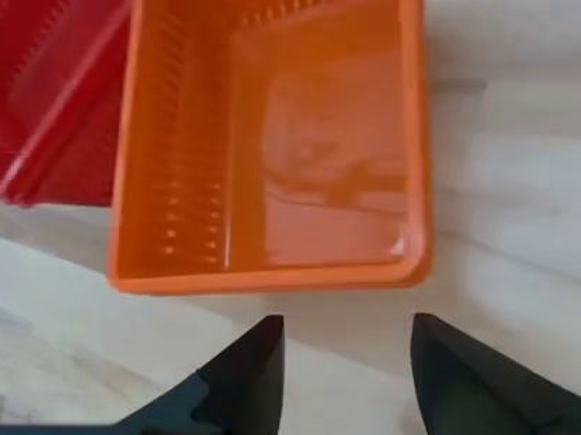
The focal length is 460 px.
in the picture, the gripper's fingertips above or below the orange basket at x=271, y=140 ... below
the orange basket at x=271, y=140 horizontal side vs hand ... left
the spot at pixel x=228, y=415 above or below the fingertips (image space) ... below
